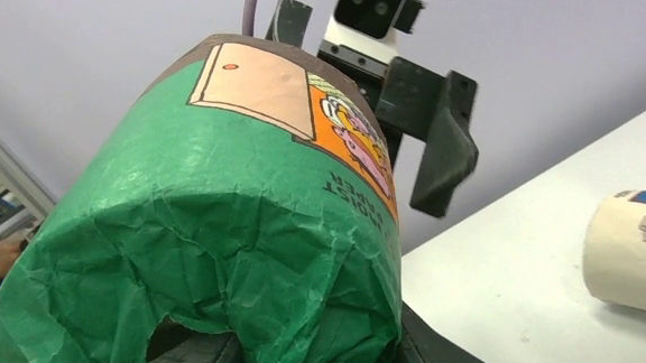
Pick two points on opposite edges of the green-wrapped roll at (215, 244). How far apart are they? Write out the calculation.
True span ≈ 7.5 cm
Edge pixels: (74, 185), (398, 321)
Span in pixels = √((398 - 74)² + (321 - 185)²) = 351 px
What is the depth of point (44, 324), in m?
0.099
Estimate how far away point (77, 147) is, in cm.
69.6
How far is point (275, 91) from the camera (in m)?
0.129
